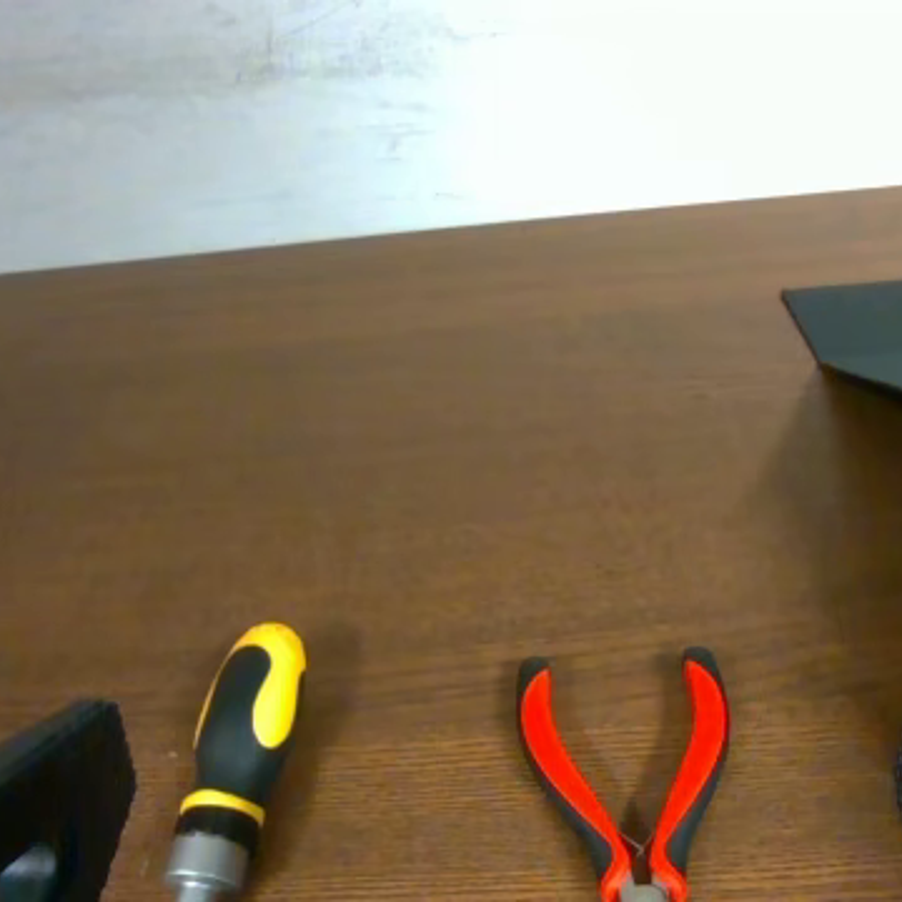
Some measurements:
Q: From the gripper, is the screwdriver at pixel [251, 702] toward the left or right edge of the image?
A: left
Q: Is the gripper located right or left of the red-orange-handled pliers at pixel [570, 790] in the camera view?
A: left
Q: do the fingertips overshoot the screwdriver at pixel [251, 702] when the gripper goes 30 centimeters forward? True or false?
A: true
